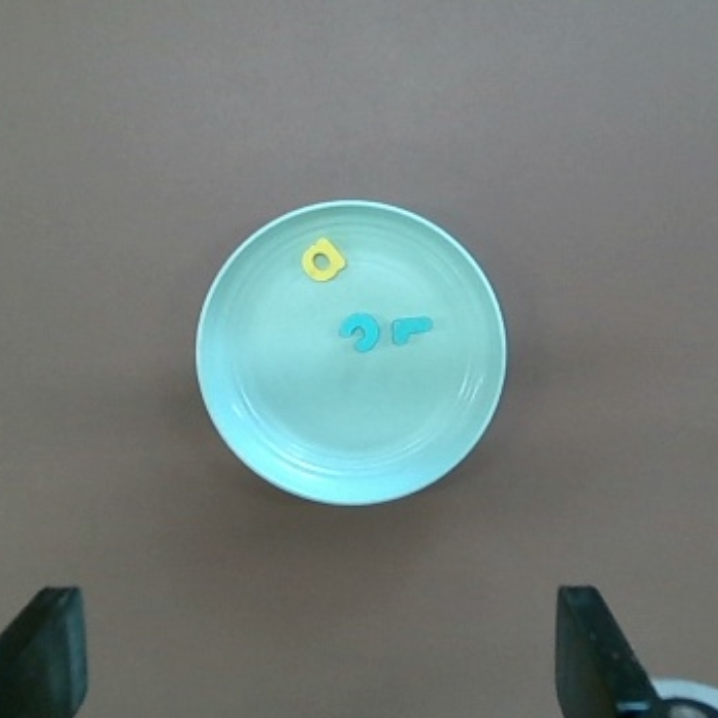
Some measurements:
(1) The plate at pixel (x=351, y=329) — depth? (Unit: mm) Format: JSON
Solution: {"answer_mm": 526}
(2) How wide is the plate at pixel (x=351, y=329), so I know how far to open the claw? (Unit: mm) Format: JSON
Solution: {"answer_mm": 196}
